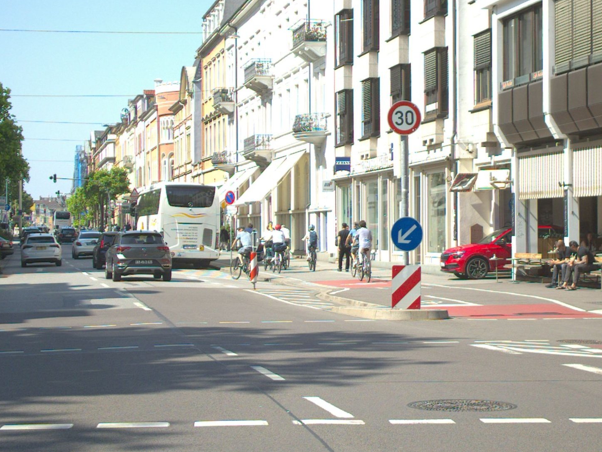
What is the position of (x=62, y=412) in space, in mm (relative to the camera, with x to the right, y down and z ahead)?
(-1932, 1495, 11619)

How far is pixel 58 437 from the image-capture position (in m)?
10.0

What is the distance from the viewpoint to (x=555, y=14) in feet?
118

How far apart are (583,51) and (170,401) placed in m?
24.8

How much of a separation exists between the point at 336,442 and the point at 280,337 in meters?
10.1

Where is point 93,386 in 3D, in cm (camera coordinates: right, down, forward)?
(-195, 150, 1355)

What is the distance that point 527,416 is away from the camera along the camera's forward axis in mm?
11232

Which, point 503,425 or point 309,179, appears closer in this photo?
point 503,425

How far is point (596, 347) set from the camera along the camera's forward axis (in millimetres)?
18012

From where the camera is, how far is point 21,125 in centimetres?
5408

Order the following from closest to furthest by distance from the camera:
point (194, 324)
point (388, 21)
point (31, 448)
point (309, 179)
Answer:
point (31, 448)
point (194, 324)
point (388, 21)
point (309, 179)

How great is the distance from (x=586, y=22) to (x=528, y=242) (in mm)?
7533

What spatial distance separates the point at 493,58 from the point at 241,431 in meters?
33.4

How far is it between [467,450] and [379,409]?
7.38ft

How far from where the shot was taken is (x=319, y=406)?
38.4 feet

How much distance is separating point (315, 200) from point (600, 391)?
5729cm

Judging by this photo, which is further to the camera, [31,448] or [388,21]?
[388,21]

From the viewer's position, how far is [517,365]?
15.6 meters

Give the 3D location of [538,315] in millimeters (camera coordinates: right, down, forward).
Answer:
(4159, 1548, 25031)

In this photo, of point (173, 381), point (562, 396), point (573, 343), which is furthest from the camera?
point (573, 343)

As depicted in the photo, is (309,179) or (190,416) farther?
(309,179)

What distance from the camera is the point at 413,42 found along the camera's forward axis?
5013 cm

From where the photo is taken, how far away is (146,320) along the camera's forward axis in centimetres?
2371
